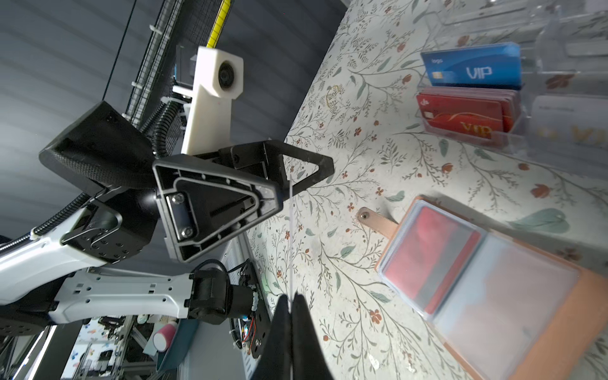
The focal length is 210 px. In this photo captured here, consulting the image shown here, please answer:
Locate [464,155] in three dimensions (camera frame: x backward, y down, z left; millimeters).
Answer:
(-239, -31, -193)

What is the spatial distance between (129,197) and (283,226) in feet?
1.06

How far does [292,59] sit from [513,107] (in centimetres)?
56.6

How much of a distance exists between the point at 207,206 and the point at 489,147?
0.27 meters

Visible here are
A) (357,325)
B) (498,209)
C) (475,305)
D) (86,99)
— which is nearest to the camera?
(475,305)

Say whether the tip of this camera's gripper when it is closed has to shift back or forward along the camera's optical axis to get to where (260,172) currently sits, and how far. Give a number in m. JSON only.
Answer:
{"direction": "forward", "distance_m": 0.140}

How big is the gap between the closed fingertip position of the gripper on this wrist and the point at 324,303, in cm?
27.3

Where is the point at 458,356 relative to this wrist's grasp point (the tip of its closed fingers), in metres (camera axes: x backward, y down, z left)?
(-0.079, 0.080, -0.137)

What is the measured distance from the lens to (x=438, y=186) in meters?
0.25

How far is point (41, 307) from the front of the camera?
0.32 m

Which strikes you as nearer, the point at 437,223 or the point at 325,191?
the point at 437,223

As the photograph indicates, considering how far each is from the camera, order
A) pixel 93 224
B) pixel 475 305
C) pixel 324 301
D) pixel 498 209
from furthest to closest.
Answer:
1. pixel 324 301
2. pixel 93 224
3. pixel 498 209
4. pixel 475 305

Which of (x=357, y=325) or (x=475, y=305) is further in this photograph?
(x=357, y=325)

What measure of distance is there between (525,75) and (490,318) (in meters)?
0.18

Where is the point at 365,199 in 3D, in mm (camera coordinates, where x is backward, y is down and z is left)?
(-331, 20, -113)

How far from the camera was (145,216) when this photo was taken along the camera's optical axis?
0.24 metres

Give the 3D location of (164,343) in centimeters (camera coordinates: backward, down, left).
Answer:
(-69.4, 48.4, 41.6)

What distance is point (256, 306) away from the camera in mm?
467

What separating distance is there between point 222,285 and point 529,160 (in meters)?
0.49

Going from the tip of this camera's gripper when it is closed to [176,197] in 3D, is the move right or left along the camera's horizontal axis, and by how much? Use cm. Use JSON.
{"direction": "left", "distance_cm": 7.1}

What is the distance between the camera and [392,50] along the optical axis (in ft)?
1.27

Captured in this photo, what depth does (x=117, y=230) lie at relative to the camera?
220 mm

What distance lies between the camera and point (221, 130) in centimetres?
19.9

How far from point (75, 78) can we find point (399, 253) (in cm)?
70.0

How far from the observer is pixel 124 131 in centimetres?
18.9

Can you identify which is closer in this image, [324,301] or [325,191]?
[324,301]

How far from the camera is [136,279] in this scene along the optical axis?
1.278 feet
